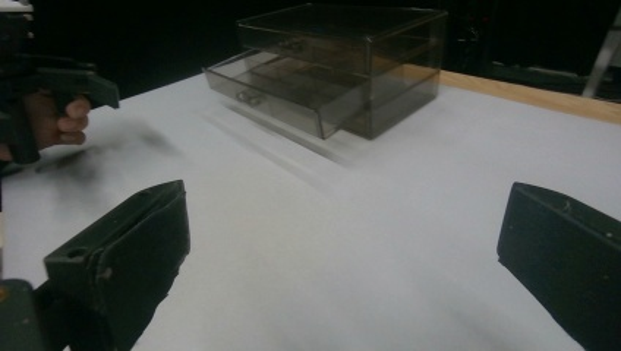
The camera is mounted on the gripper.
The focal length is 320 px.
- How far off is pixel (410,148) from whoever took this picture?
A: 159 millimeters
B: 326 millimeters
C: 667 millimeters
- B
- How far off is pixel (467,104) from whoever took this picture?
A: 192 millimeters
B: 383 millimeters
- B
- How far off is pixel (293,59) from whoever took this picture?
A: 377 millimeters
B: 101 millimeters
C: 195 millimeters
D: 52 millimeters
- A
- How far off is pixel (397,43) from whoever took this picture?
A: 662 millimeters
B: 311 millimeters
- B
- How far off is pixel (558,253) from whoever took this picture?
A: 37 millimeters
B: 139 millimeters
C: 268 millimeters
D: 72 millimeters
- D
